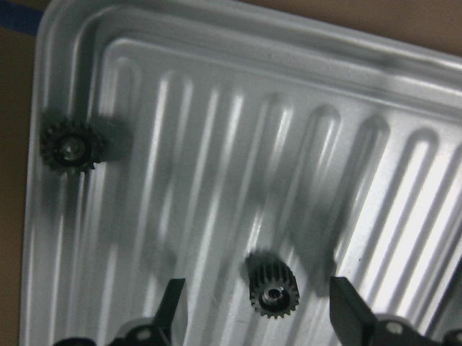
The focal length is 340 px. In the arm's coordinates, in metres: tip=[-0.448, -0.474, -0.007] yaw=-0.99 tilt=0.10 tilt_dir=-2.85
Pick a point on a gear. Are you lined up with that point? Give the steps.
Gear: pixel (71, 147)
Where the gripper would land: (257, 293)
Offset right in the picture ≈ -0.072 m
Offset up in the picture ≈ 0.073 m
Picture right, in the arm's axes = (cos(yaw), sin(yaw)) = (cos(-0.99), sin(-0.99)) = (0.549, -0.836)
Picture up, in the arm's axes = (-sin(yaw), cos(yaw)) = (0.836, 0.549)
Move = offset right * picture right + offset up * picture up = -0.072 * (0.549, -0.836) + 0.073 * (0.836, 0.549) = (0.021, 0.100) m
Target = tip + move = (-0.448, -0.474) + (0.021, 0.100) = (-0.427, -0.374) m
Length of the move = sqrt(0.021^2 + 0.100^2) = 0.102 m
Lined up (within 0.02 m)? 0.102 >= 0.02, so no
